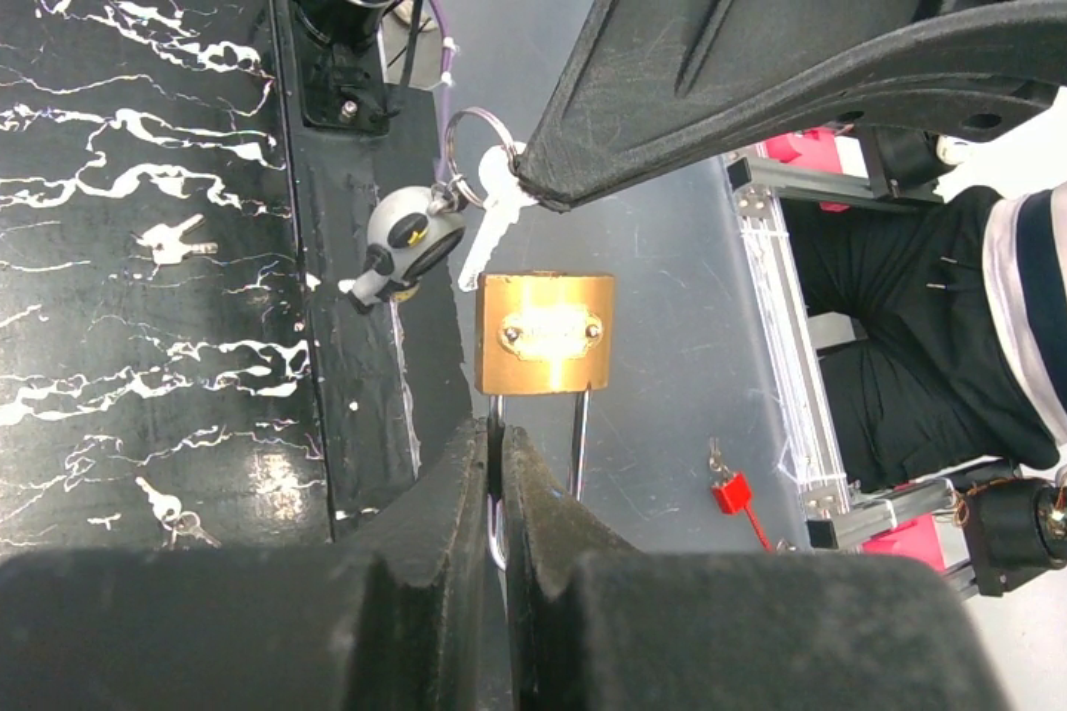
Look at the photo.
<question>How wide do my fingers need to spread to hold the brass padlock seen at x=543, y=310?
(A) 103 millimeters (B) 54 millimeters (C) 29 millimeters</question>
<answer>(C)</answer>
